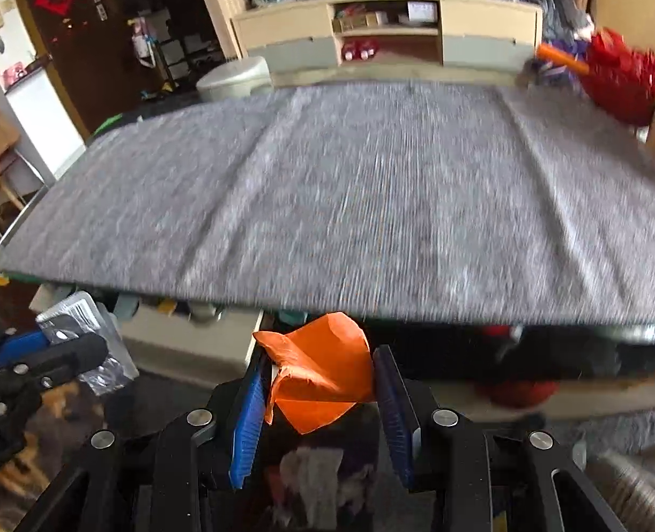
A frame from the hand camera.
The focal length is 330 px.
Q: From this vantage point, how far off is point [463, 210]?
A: 25.1 cm
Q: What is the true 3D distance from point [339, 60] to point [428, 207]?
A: 151.4 cm
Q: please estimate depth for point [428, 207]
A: 25.9 cm
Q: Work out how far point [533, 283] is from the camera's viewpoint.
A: 19.7 cm
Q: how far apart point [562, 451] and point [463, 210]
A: 22.1 cm
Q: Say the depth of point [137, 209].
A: 33.9 cm
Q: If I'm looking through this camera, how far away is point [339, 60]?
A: 141.6 cm
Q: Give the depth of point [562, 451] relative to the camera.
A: 5.7 cm
